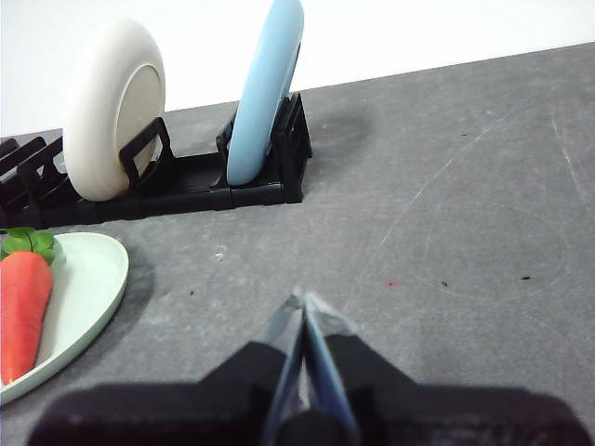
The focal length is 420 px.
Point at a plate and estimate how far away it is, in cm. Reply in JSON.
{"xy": [275, 58], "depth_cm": 34.5}
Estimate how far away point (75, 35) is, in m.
0.755
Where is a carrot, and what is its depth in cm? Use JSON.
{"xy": [25, 273], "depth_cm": 34.4}
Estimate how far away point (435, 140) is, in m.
0.479
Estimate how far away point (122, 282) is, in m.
0.325
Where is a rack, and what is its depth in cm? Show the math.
Position in the image: (40, 199)
Endpoints: (149, 124), (158, 215)
Span in the image = sqrt((158 - 149)^2 + (215 - 124)^2) = 91 px
Physical span ≈ 10.7 cm
Depth = focal length * physical span / span in the image = 420 * 10.7 / 91 = 49.4 cm
